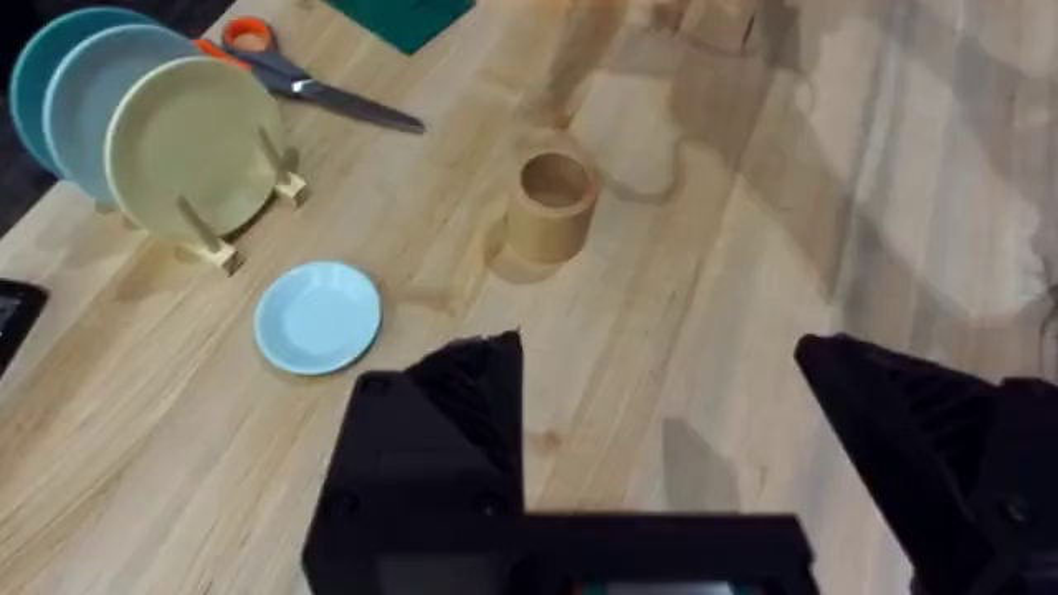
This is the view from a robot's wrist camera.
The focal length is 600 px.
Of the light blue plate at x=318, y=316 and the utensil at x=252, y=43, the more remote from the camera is the utensil.
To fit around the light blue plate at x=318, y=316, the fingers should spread 7.9 centimetres.
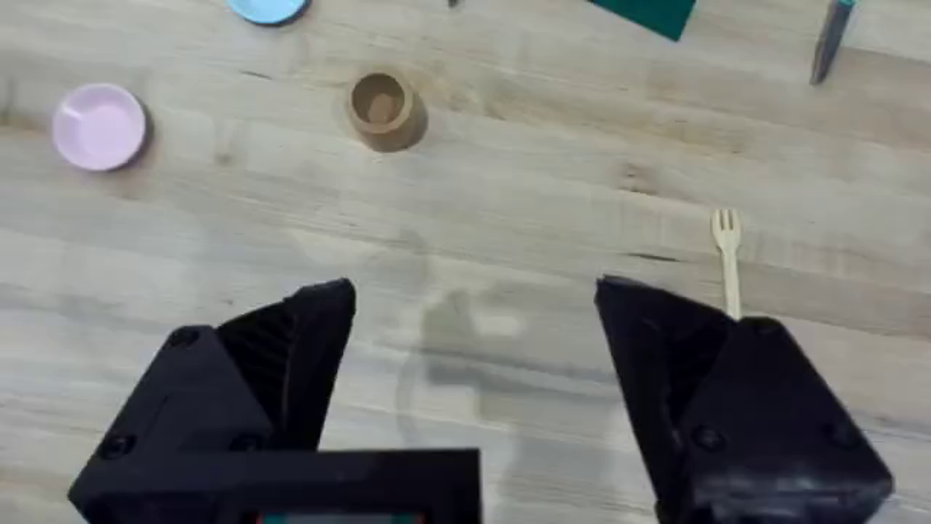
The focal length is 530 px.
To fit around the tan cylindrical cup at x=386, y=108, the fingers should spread 5.6 centimetres.
